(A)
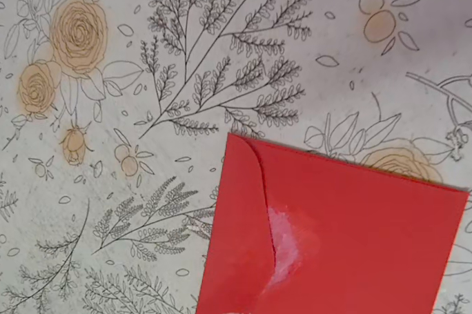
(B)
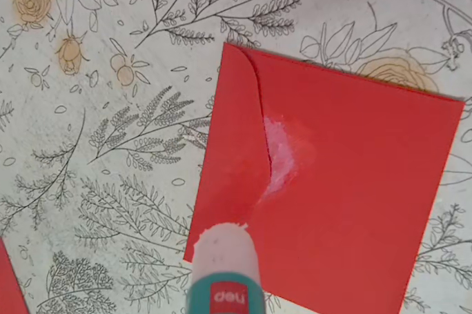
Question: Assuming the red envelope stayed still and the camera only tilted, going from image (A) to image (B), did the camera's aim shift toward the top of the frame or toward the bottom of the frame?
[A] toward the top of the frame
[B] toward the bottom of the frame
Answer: B

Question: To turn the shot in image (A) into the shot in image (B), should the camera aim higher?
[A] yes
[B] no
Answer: B

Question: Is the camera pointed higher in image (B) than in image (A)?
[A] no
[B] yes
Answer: A

